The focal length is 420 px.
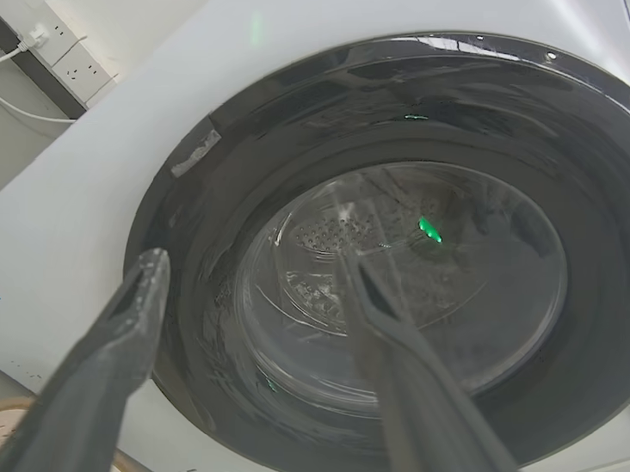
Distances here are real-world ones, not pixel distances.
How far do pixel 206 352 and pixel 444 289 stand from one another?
25.2cm

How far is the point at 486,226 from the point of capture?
396mm

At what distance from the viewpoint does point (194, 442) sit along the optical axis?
1.845ft

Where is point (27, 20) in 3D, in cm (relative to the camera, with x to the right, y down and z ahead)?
(-61.9, -47.0, 83.1)

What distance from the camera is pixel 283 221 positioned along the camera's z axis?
1.262 ft

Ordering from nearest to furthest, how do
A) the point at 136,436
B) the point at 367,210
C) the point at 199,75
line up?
1. the point at 199,75
2. the point at 367,210
3. the point at 136,436

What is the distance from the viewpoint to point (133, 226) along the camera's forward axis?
0.343 m

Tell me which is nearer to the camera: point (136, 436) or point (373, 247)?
point (373, 247)

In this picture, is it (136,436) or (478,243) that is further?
(136,436)

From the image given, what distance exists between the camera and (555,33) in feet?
0.960

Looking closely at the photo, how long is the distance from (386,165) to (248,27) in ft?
0.457

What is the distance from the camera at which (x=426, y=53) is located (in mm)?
268

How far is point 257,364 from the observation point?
442 mm

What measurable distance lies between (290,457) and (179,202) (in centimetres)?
33.2

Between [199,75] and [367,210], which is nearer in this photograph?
[199,75]

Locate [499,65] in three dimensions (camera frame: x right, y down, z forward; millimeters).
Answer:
(113, -105, 274)

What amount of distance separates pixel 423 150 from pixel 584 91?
10.2 cm

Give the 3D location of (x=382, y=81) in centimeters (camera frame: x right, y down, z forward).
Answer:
(4.2, -9.9, 27.6)

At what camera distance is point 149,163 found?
33.5 centimetres

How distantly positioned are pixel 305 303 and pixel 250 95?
9.91 inches

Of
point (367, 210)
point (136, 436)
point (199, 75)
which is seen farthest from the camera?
point (136, 436)

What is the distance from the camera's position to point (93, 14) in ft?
2.708

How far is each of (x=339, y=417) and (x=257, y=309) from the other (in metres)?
0.167
